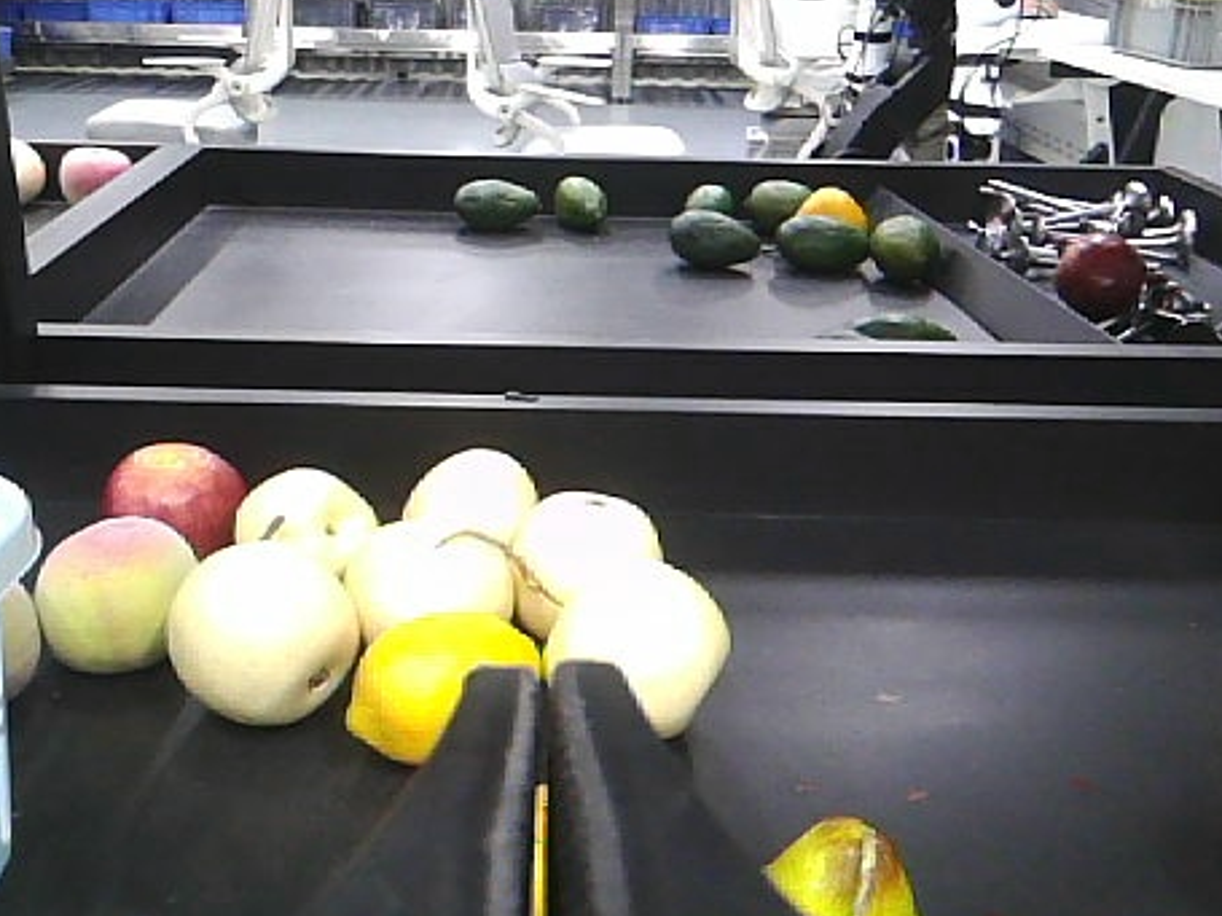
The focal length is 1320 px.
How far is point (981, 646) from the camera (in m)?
0.69
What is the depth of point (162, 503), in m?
0.70
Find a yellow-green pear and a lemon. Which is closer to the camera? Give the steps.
Yellow-green pear: at (839, 874), depth ≈ 41.0 cm
Lemon: at (409, 686), depth ≈ 56.1 cm
Depths: 41.0 < 56.1
Answer: yellow-green pear
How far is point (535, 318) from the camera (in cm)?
117.8
